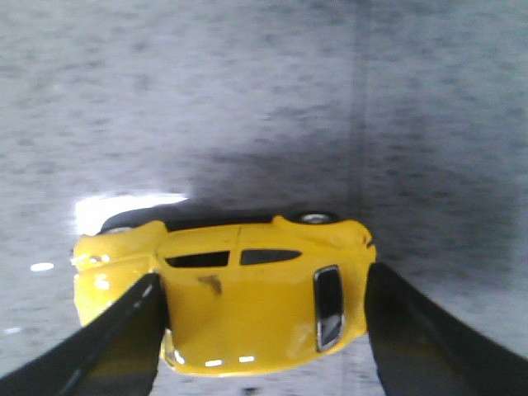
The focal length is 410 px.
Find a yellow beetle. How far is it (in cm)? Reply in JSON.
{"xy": [265, 296], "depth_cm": 10.8}
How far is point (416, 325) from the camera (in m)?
0.083
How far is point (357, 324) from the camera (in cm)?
11.7
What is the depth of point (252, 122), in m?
0.142
